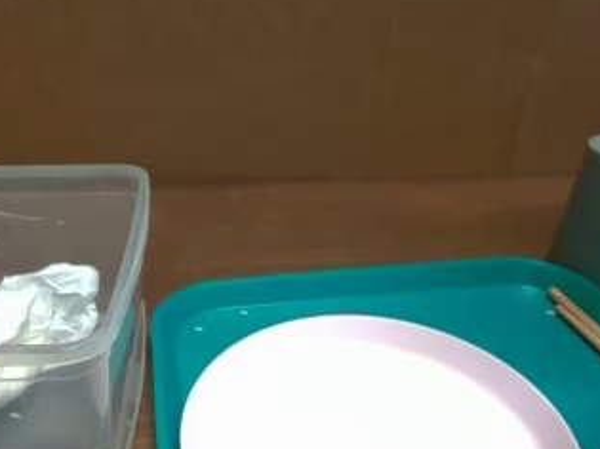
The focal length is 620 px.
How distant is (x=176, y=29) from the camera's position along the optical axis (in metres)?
0.55

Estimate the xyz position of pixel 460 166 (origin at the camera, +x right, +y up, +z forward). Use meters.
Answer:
(0.156, 0.057, 0.648)

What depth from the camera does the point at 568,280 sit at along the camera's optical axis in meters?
0.45

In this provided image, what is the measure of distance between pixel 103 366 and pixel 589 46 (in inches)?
22.00

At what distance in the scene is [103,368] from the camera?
0.712 feet

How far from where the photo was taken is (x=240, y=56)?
1.860 feet

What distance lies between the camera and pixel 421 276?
0.45 m

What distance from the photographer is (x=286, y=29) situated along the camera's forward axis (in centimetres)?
56.2

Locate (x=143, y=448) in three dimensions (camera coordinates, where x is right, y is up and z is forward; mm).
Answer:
(-80, -115, 303)

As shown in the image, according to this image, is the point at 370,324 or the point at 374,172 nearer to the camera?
the point at 370,324

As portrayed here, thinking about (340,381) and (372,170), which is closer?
(340,381)

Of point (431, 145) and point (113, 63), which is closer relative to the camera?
point (113, 63)

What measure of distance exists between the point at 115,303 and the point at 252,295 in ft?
0.62

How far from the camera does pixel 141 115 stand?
579 millimetres

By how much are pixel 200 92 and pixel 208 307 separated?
0.25 metres

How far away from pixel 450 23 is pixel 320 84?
0.12 meters

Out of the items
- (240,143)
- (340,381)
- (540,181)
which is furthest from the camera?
(540,181)

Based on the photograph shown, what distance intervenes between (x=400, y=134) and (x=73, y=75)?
31.4 cm

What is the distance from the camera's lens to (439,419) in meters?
0.33

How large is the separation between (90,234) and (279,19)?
0.937ft

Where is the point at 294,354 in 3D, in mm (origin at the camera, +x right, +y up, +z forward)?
(-4, -75, 355)

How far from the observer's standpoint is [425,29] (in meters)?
0.58

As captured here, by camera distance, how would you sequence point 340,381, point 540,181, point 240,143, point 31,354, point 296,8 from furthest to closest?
1. point 540,181
2. point 240,143
3. point 296,8
4. point 340,381
5. point 31,354
